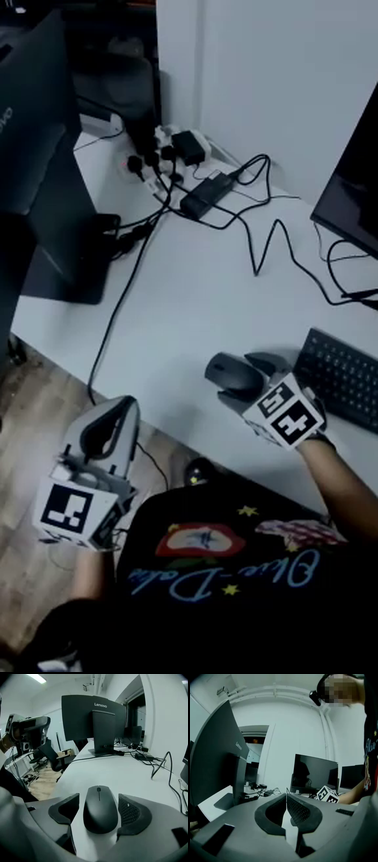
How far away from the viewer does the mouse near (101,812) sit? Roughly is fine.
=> 8cm
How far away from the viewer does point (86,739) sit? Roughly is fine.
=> 122cm
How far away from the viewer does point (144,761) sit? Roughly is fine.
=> 27cm
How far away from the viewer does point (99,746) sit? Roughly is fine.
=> 38cm
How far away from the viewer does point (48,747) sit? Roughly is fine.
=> 93cm
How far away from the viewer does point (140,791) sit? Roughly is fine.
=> 12cm
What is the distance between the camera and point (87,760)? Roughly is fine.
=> 31cm
